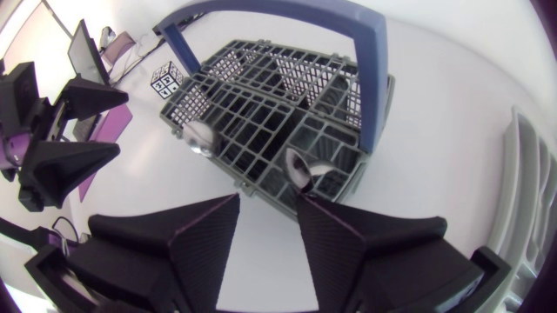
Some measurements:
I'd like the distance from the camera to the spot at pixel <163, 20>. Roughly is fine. About 14 cm.
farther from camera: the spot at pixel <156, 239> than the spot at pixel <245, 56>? No.
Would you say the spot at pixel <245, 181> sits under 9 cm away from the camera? No.
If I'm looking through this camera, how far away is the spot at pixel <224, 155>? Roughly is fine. About 16 cm.
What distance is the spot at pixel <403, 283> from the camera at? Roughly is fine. About 3 cm.
